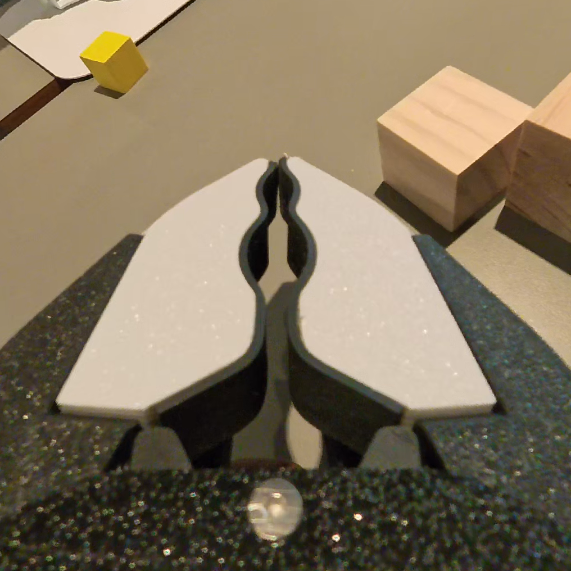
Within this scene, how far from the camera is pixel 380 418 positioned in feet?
0.229

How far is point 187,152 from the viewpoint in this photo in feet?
0.768

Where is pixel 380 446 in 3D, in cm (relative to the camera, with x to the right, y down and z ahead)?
(1.2, 2.0, 6.4)

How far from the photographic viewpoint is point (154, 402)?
0.069 m

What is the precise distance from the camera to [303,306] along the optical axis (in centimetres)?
8.2

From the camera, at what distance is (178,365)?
0.073 m

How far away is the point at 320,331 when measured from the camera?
0.259ft

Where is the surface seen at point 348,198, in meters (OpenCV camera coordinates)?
(0.015, -0.022, 0.107)

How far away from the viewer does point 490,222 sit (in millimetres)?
178

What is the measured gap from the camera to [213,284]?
0.282 feet

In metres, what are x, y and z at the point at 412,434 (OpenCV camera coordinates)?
(0.017, 0.019, 0.067)

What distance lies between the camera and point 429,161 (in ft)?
0.504

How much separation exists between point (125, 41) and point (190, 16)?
0.212 ft

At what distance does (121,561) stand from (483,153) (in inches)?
5.72
